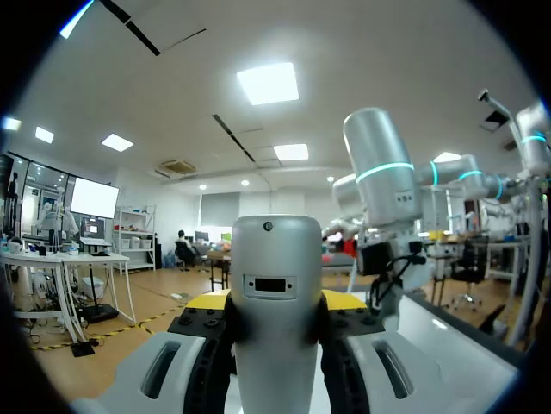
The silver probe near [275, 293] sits 0.08m from the camera.
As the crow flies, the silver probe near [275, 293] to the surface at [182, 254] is 5.34m.
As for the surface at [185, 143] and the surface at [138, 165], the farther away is the surface at [138, 165].
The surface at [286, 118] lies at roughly 2.40m from the camera.
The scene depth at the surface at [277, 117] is 2.38m.
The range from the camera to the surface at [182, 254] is 4.52m.
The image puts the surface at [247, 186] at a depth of 5.18m.
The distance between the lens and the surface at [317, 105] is 2.08m.
